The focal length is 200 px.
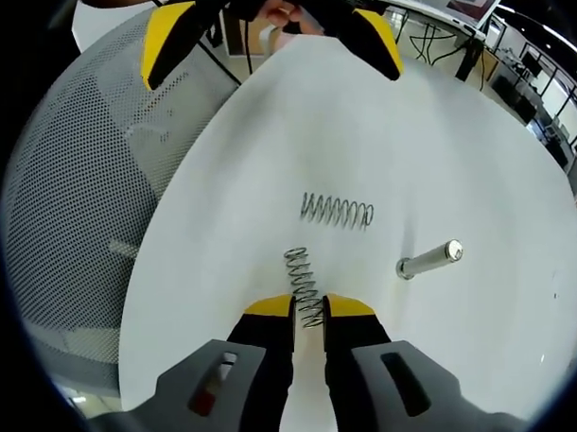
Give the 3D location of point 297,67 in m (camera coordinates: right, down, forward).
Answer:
(0.010, -0.222, 0.241)

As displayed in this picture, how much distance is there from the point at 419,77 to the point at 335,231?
352 millimetres

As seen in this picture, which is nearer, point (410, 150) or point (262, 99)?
point (410, 150)

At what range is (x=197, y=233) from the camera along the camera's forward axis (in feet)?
0.477

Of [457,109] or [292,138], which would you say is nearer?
[292,138]

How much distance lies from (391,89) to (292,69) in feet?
0.482

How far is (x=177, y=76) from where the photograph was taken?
16.1 cm

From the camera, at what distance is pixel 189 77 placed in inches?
6.85

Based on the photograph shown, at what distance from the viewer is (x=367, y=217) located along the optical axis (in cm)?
14.3

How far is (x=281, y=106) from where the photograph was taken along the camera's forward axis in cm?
19.9

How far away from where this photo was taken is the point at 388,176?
158 millimetres

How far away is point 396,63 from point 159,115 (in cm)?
21.5

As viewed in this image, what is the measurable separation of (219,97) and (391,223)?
243 mm

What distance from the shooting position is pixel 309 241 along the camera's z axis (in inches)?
5.48

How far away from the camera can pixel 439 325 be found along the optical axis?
10.5 cm

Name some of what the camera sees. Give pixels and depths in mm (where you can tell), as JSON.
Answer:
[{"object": "mesh chair", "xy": [78, 203]}, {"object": "pin", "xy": [428, 260], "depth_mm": 92}, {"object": "spring", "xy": [304, 284], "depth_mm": 128}]

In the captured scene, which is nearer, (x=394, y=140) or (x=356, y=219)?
(x=356, y=219)

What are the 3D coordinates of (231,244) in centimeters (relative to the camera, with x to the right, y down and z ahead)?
(-4.2, 2.1, 14.1)
